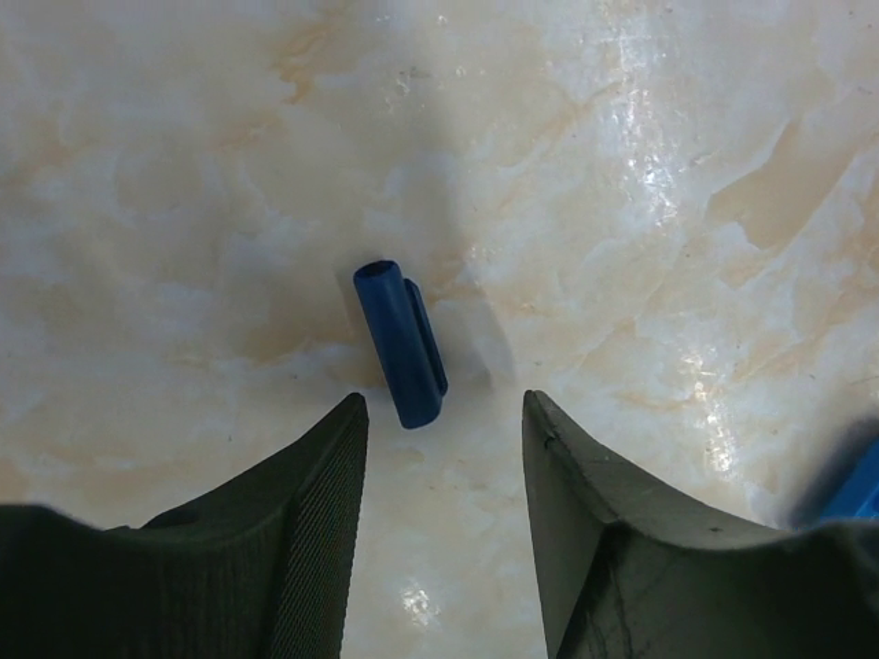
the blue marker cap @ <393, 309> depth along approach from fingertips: 0.010 m.
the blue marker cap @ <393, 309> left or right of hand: Left.
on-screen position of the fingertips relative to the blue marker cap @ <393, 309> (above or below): Below.
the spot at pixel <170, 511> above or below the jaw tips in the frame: Below.
